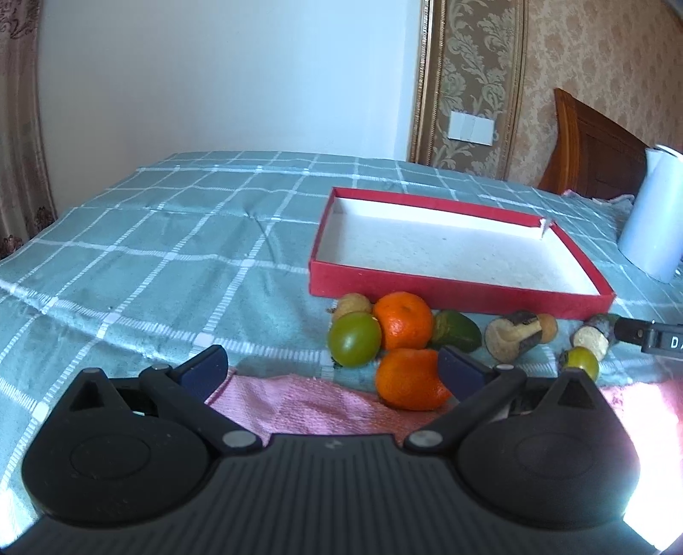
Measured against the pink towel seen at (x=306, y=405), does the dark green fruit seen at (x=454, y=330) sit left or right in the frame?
Right.
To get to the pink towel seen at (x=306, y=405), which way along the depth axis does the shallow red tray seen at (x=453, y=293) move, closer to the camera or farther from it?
Closer.
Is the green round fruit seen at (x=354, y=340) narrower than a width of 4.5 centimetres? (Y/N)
Y.
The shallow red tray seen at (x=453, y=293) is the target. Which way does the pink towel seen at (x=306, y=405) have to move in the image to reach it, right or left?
Right.
